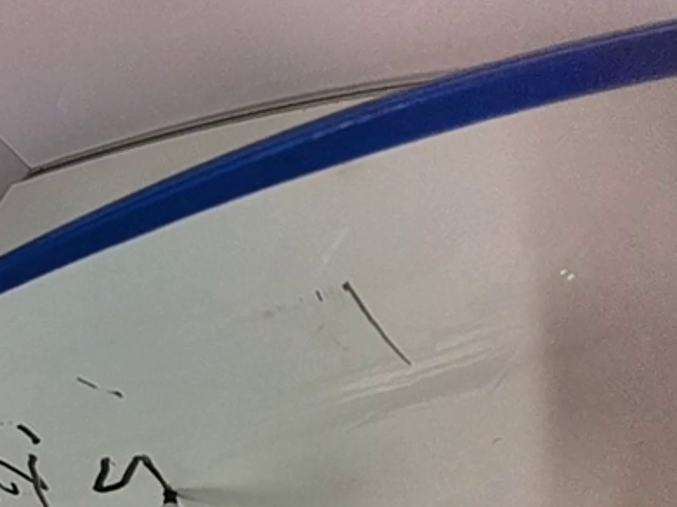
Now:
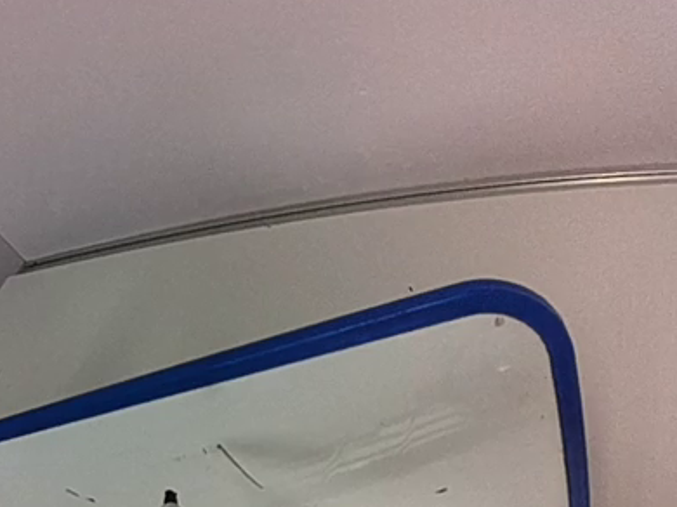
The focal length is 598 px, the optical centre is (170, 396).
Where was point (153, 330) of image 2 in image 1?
hidden
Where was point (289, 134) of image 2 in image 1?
[326, 8]
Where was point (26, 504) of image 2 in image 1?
[19, 405]
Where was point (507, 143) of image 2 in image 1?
[574, 22]
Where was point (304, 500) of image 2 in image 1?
[471, 382]
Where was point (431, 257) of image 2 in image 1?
hidden
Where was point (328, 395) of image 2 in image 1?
[547, 181]
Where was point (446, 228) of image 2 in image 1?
hidden
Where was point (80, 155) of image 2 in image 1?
[89, 43]
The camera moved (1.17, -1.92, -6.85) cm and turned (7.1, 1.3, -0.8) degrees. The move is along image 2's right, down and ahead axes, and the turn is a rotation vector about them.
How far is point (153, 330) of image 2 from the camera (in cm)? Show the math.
Same point in image 1: hidden, so can't triangulate
Depth by eye ≈ 57.6 cm
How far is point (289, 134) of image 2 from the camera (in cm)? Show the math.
Same point in image 1: (326, 8)
Lens distortion: too large to triangulate
Depth by eye ≈ 52.5 cm
